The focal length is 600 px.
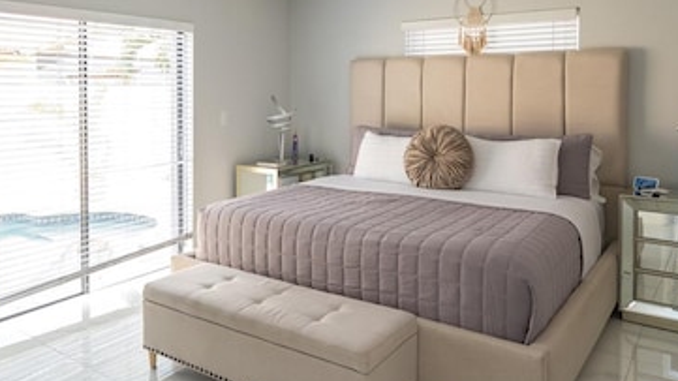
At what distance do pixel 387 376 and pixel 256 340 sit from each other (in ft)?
1.79

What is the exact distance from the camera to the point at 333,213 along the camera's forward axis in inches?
132

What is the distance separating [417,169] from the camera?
4.27m

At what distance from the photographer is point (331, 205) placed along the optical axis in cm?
357

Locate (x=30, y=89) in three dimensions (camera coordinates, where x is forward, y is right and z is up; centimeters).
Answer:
(351, -192, 63)

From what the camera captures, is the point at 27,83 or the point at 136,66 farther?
the point at 136,66

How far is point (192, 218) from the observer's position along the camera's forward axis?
484 cm

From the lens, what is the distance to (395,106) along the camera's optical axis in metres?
5.12

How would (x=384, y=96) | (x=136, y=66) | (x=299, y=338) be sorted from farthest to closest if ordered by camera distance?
(x=384, y=96) → (x=136, y=66) → (x=299, y=338)

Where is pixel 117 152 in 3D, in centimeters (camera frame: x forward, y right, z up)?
(416, -160, 27)

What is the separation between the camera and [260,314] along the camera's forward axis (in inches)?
100

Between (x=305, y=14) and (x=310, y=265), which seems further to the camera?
(x=305, y=14)

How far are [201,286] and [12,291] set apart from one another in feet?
4.97

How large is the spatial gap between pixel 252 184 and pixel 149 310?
238 cm

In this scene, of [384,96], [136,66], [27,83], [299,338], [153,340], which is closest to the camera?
[299,338]

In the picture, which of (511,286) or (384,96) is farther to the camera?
(384,96)

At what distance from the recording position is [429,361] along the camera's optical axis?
268cm

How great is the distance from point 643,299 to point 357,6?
3.16 m

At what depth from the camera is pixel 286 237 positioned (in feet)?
10.3

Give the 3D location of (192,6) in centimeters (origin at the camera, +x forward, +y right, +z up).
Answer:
(462, -117, 146)

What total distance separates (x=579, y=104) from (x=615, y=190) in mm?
631

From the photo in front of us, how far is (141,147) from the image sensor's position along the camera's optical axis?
4.38m

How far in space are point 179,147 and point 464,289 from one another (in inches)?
112
